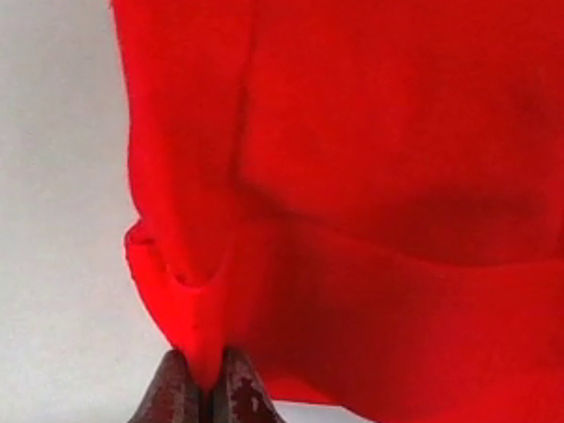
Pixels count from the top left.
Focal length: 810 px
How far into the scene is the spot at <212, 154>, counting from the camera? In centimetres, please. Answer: The depth is 13.8 centimetres.
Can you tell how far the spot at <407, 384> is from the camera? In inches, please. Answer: It's roughly 6.1 inches from the lens.
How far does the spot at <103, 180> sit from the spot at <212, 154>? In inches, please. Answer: Looks like 0.7 inches.
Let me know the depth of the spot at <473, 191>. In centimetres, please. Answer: Looks like 14.5 centimetres.
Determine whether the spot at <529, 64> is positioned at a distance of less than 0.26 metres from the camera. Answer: Yes
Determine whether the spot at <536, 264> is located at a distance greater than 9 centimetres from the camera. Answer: Yes
